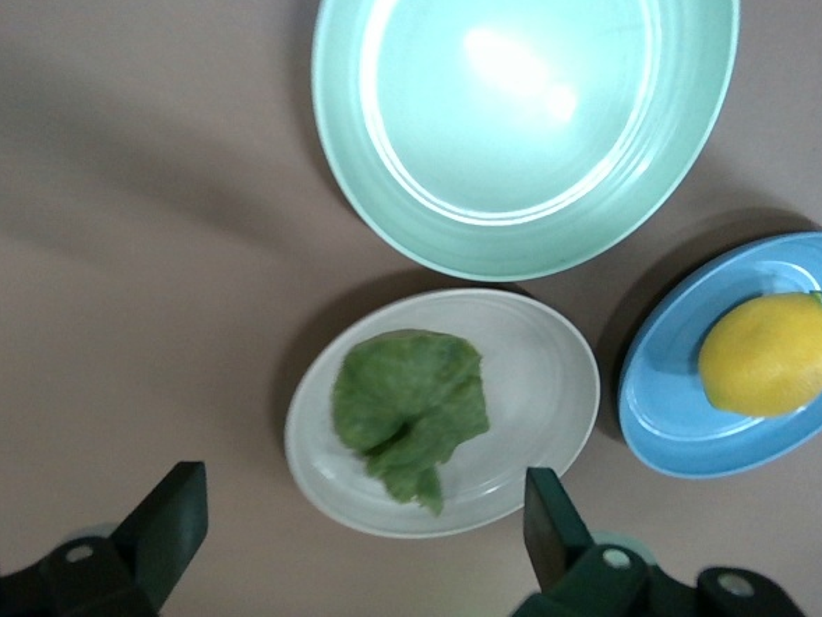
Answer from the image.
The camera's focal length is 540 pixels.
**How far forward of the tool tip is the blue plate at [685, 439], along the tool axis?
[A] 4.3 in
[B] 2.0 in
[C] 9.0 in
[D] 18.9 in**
C

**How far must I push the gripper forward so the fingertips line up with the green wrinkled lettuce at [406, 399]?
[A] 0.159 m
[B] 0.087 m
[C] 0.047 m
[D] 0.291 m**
A

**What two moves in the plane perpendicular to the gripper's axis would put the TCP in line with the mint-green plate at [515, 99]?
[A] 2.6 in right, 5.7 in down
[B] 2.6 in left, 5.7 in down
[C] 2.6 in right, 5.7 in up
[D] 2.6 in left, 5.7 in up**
C

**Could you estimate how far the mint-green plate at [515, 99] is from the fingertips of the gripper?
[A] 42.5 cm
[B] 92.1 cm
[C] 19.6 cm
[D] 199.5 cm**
C

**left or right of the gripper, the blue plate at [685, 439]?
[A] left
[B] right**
B

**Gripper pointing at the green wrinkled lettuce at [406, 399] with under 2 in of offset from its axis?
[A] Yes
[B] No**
A

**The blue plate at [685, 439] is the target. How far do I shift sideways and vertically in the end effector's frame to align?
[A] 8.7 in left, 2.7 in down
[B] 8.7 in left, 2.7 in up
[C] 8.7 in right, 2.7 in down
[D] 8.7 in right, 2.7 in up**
C

